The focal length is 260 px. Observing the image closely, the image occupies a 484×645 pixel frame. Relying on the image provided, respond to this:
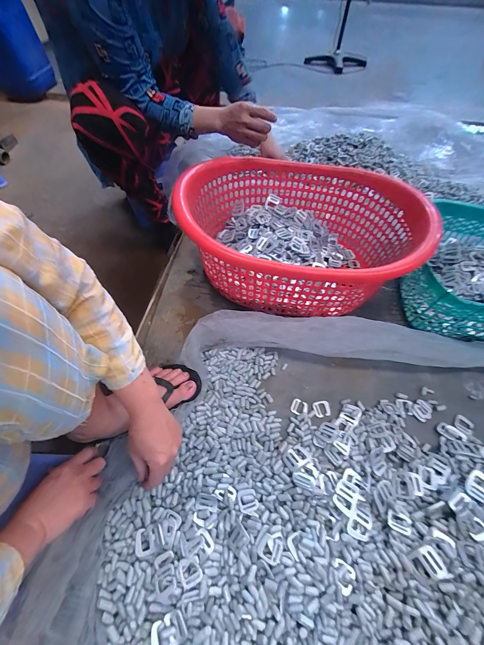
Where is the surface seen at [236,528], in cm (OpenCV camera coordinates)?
(-0.9, 31.2, 39.2)

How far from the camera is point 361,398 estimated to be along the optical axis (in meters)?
0.526

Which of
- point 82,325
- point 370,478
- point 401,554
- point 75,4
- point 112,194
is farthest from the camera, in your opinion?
point 112,194

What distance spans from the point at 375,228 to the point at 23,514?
867 millimetres

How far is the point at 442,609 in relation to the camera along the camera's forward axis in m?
0.336

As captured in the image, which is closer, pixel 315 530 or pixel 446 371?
pixel 315 530

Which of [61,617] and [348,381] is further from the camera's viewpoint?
[348,381]

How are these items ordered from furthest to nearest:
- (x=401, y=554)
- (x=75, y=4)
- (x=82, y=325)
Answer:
1. (x=75, y=4)
2. (x=401, y=554)
3. (x=82, y=325)

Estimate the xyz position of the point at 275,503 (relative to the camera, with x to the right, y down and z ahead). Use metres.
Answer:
(0.052, 0.285, 0.407)

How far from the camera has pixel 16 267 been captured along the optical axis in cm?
21.0

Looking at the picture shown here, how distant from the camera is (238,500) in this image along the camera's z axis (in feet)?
1.344

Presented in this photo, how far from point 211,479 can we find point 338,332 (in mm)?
351

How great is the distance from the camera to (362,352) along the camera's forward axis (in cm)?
51.0

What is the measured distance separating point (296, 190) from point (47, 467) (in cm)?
82.1

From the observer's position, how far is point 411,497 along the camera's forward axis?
422 mm

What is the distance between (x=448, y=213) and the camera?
646mm

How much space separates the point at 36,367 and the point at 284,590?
419 millimetres

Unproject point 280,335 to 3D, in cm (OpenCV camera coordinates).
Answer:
(7.6, 2.6, 50.9)

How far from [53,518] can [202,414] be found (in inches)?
9.69

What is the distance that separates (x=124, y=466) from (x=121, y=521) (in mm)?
76

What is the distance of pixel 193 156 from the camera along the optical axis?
0.858 metres

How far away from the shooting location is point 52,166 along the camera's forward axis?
1.408 metres

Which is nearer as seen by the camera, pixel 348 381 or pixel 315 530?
pixel 315 530
